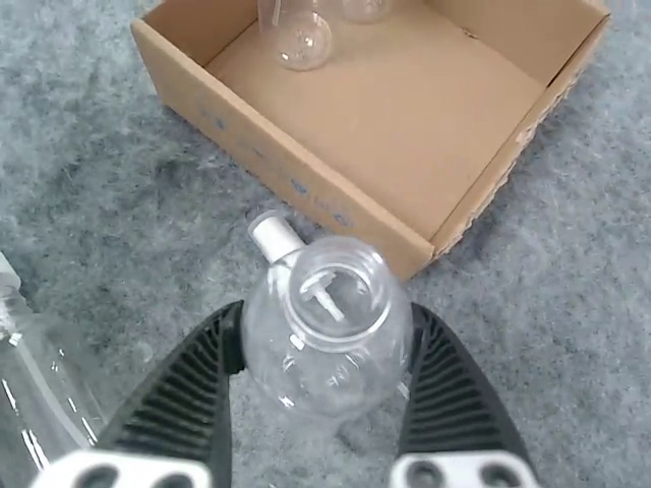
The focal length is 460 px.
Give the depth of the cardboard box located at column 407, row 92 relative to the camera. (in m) Looks like 0.250 m.
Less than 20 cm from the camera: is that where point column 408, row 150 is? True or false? False
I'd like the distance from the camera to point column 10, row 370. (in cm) 19.0 cm, roughly.
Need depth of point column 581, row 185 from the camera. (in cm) Around 24.4 cm.
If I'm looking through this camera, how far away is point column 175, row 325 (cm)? 20.2 cm, roughly.
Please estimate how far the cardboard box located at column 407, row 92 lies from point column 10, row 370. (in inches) The distance is about 9.0 in.
